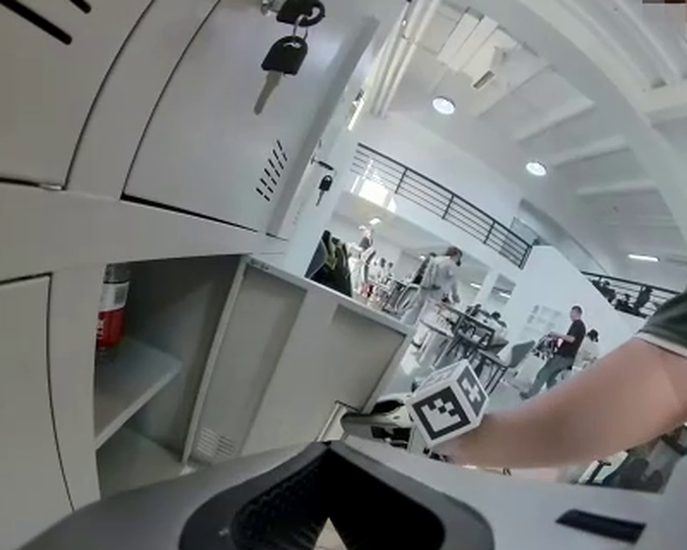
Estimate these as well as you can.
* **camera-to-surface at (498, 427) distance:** 0.255 metres
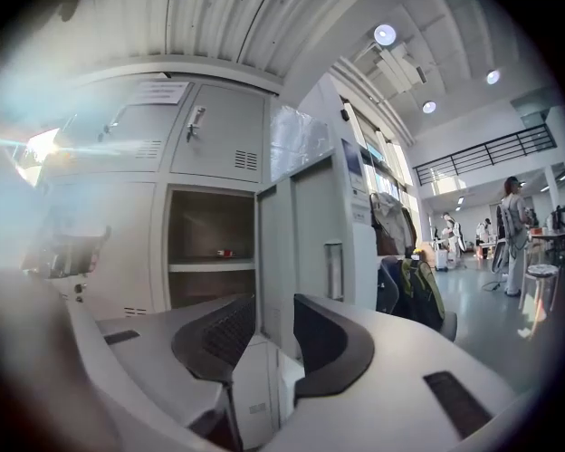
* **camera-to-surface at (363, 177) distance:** 1.556 metres
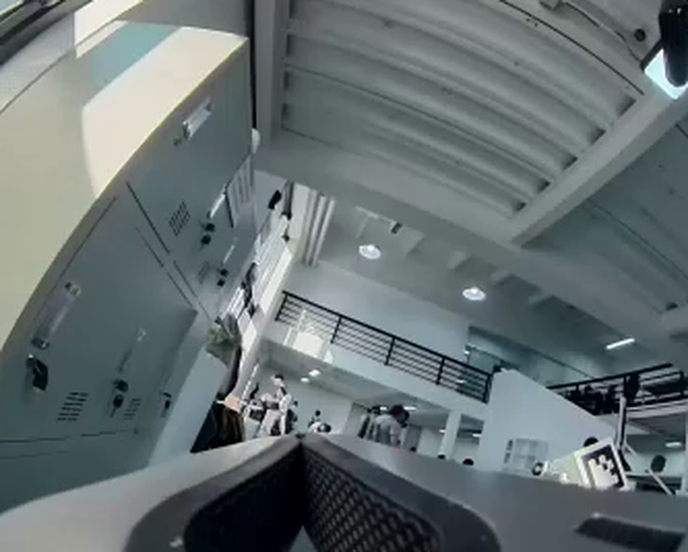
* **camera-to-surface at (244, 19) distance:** 1.243 metres
